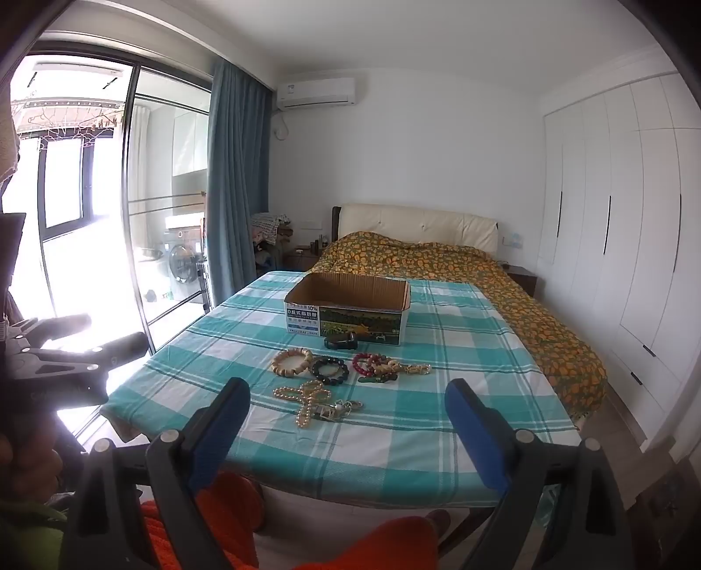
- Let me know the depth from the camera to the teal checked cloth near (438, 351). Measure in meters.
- 0.58 metres.
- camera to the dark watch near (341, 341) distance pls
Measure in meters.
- 0.59 metres.
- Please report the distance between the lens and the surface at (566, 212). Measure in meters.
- 1.90 metres.
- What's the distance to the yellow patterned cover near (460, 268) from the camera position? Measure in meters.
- 2.27 metres.
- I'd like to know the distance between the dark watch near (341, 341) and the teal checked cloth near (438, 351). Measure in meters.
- 0.22 metres.
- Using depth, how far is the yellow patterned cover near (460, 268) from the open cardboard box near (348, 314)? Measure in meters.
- 2.00 metres.
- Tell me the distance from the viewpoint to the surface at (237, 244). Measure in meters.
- 2.09 metres.
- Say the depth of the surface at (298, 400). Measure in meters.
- 0.43 metres.
